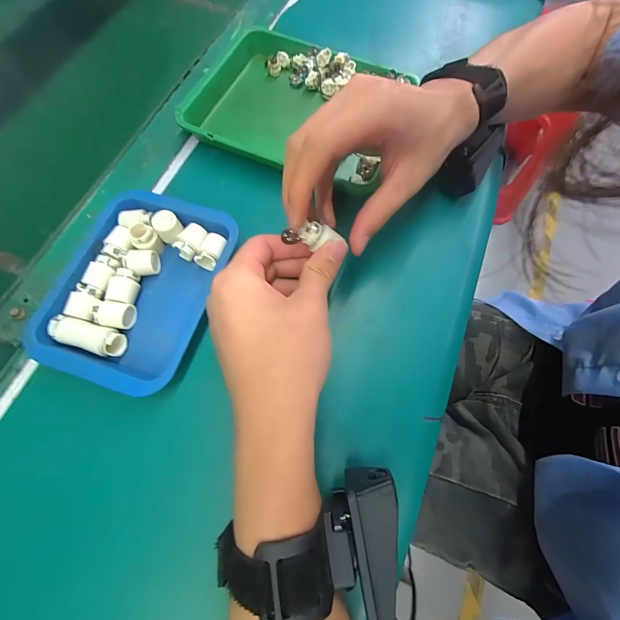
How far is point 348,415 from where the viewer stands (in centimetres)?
24.8

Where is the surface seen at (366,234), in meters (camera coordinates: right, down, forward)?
(0.040, -0.054, 0.215)

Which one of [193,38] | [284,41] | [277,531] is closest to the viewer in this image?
[277,531]

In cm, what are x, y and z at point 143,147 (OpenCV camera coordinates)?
(-17.2, -16.8, 31.3)

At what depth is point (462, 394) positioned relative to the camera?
42.4 cm

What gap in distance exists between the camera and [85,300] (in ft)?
0.770

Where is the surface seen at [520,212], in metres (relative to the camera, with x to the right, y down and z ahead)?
(0.708, -0.328, 1.022)

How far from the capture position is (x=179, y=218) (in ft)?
0.854

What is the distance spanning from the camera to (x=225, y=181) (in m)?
0.298

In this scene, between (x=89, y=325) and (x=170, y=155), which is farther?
(x=170, y=155)

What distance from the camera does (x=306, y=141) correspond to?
0.176 metres

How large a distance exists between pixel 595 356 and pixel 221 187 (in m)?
0.380

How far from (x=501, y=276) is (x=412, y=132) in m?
1.081

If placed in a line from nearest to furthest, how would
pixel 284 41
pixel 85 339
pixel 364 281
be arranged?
pixel 85 339
pixel 364 281
pixel 284 41

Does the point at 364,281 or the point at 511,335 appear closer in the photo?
the point at 364,281

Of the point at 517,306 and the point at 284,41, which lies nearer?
the point at 284,41

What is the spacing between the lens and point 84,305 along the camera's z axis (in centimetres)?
23.4

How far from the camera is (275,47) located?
0.339 m

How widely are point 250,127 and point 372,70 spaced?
0.148 meters

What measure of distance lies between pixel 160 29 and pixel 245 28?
0.355 feet

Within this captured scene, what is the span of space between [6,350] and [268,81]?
356mm

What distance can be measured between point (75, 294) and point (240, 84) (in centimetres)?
27.1

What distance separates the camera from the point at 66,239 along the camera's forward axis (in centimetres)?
27.8
